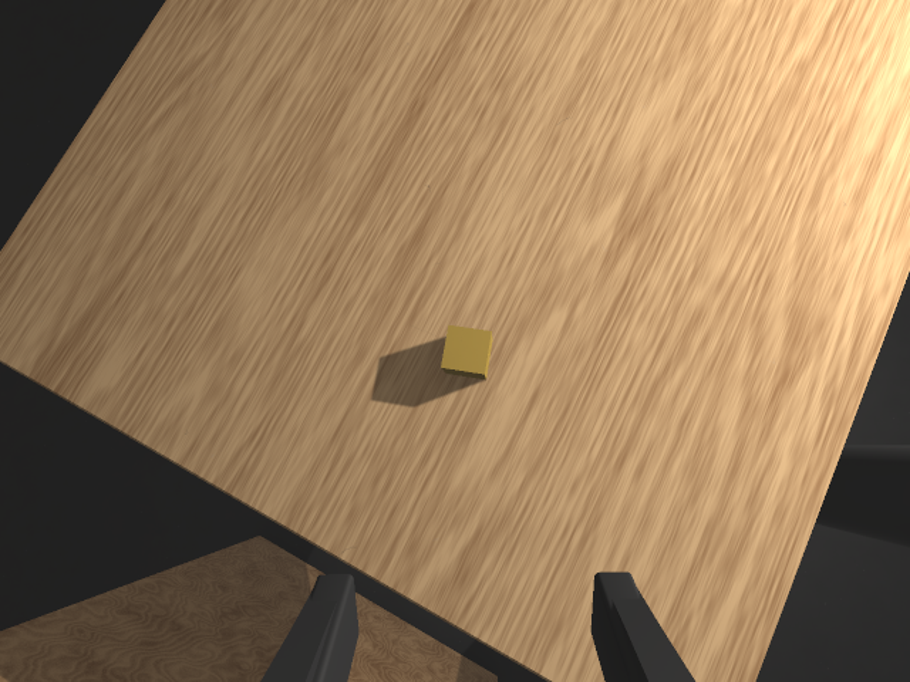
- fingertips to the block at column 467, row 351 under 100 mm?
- no
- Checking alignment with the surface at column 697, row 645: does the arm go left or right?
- right
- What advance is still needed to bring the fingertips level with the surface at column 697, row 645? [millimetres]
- approximately 167 mm
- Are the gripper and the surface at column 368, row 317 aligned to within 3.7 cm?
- no
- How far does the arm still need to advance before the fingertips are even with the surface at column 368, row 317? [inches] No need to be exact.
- approximately 11 in
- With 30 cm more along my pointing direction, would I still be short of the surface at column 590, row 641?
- no
